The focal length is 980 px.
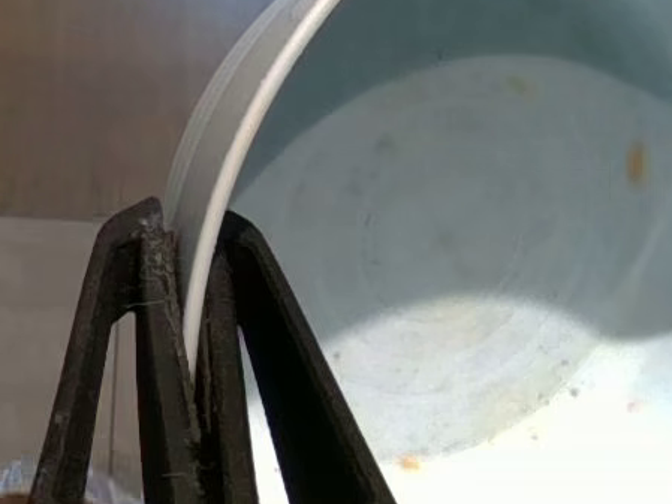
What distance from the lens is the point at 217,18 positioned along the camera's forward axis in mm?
1494

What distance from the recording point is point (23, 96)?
1.270 meters

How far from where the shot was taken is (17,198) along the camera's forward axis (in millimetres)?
1136

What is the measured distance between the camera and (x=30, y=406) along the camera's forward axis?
36.74 inches

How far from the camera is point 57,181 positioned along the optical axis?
116.8 cm

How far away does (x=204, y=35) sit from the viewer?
145.5cm

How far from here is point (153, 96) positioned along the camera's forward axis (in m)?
1.327

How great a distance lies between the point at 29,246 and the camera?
3.562 ft

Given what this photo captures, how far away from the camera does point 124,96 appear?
1314 millimetres
